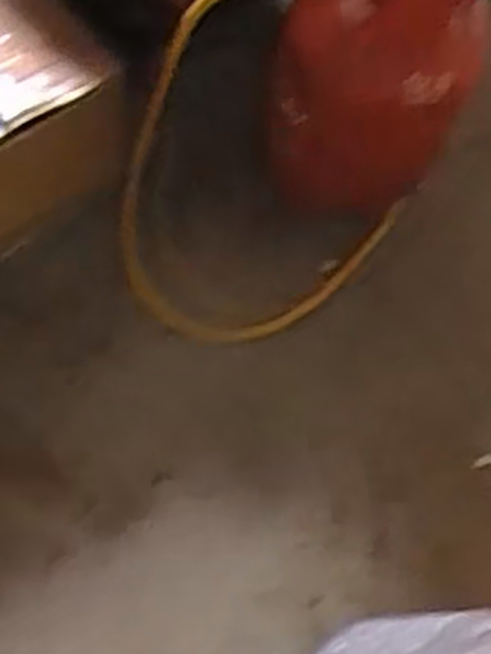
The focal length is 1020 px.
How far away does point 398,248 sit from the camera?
174.3 centimetres

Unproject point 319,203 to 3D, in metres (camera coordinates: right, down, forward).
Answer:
(0.121, -0.206, 1.705)

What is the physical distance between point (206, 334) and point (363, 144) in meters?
0.39

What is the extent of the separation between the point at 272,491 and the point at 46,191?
0.63 metres

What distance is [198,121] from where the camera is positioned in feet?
5.67

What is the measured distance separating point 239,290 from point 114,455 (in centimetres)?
35.2

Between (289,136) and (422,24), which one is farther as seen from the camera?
(289,136)

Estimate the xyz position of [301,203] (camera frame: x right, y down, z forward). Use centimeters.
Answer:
(9.2, -20.7, 171.0)

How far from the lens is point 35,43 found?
4.905 feet

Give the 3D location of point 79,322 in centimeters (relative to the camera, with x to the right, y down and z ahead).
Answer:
(-26.8, -0.7, 162.8)

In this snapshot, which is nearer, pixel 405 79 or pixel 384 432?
pixel 405 79

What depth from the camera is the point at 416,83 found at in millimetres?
1453

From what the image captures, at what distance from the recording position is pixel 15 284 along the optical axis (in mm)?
1632

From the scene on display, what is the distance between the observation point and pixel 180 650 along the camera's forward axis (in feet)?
4.80

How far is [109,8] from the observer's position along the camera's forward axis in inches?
63.97

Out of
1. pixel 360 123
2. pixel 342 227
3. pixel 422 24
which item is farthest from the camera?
pixel 342 227

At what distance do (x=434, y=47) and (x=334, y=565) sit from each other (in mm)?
765

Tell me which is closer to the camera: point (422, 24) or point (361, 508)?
point (422, 24)

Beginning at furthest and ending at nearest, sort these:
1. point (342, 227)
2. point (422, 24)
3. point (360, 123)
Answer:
point (342, 227)
point (360, 123)
point (422, 24)

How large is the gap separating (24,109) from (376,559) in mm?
848

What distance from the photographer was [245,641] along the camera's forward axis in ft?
4.89

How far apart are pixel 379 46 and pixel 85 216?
1.856 feet

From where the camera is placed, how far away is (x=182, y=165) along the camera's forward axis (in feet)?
5.65
